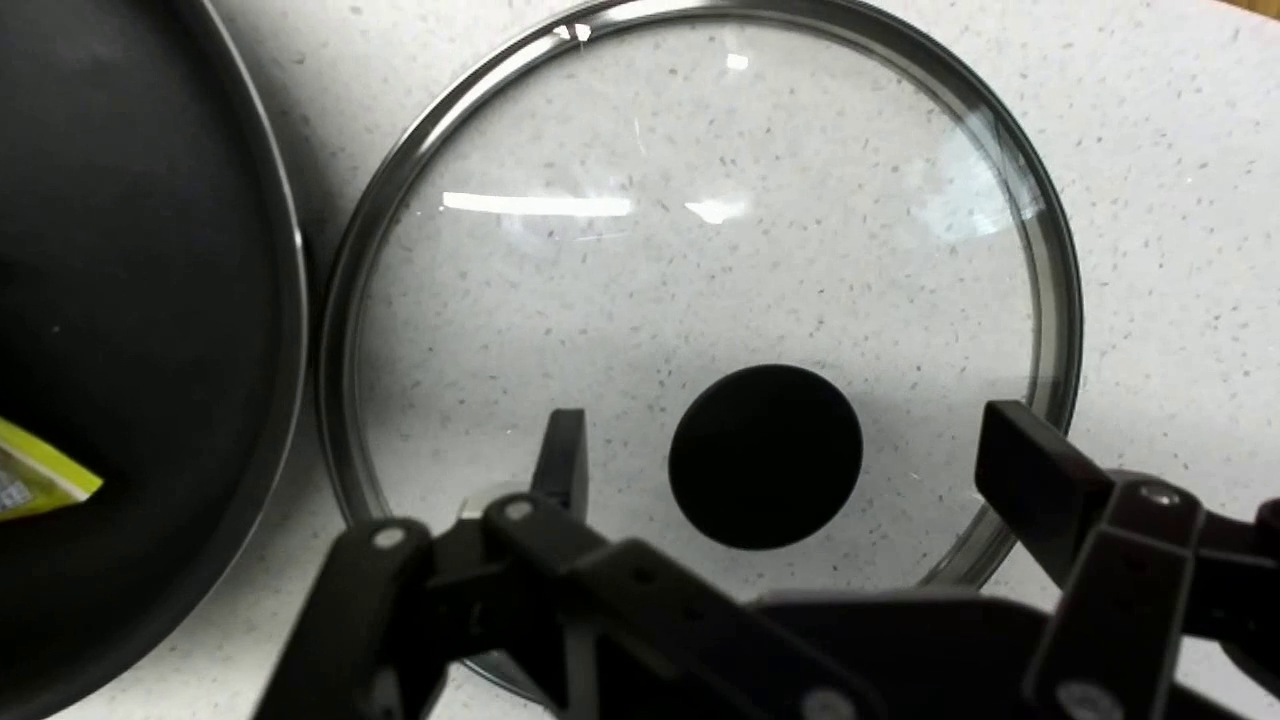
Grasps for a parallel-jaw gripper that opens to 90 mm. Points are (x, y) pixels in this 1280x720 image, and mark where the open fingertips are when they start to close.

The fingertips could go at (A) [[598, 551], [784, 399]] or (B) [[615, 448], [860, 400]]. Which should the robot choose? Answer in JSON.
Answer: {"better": "B", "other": "finger_hits_object"}

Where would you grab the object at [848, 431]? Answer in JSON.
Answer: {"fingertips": [[643, 497], [838, 350]]}

